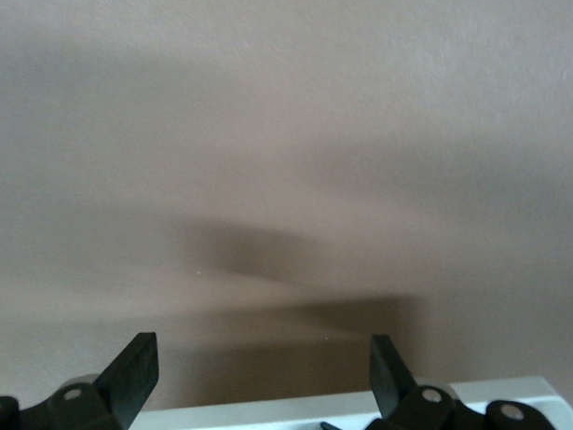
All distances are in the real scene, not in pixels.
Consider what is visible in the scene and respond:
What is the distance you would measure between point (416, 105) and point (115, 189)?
174mm

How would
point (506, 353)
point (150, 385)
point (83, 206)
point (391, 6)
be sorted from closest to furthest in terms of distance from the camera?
point (150, 385) → point (391, 6) → point (83, 206) → point (506, 353)

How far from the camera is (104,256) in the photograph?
225 millimetres

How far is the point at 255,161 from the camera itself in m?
0.202

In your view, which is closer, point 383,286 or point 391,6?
point 391,6

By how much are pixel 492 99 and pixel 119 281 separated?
24.2cm

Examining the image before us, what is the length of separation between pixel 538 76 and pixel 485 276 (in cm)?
11.8

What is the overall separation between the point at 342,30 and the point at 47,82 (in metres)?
0.154

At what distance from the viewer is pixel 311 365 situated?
255 millimetres

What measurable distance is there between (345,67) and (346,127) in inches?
1.18

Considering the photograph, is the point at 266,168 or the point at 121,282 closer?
the point at 266,168

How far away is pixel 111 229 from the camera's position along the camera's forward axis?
218 millimetres

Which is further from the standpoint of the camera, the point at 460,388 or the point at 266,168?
the point at 266,168

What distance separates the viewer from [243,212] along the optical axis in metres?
0.213

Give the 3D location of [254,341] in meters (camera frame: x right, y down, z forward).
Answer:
(-0.022, 0.087, 0.248)

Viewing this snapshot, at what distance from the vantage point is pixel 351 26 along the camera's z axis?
17.6cm

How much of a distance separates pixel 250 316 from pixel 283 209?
80 millimetres

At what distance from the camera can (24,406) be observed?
27.2cm

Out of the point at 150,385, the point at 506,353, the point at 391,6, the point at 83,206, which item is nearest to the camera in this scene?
the point at 150,385

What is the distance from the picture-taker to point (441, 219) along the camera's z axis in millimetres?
212

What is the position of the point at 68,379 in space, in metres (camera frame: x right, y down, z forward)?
(-0.161, 0.121, 0.263)

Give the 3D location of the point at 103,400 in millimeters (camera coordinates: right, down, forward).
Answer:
(-57, 58, 112)

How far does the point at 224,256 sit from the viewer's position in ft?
0.734
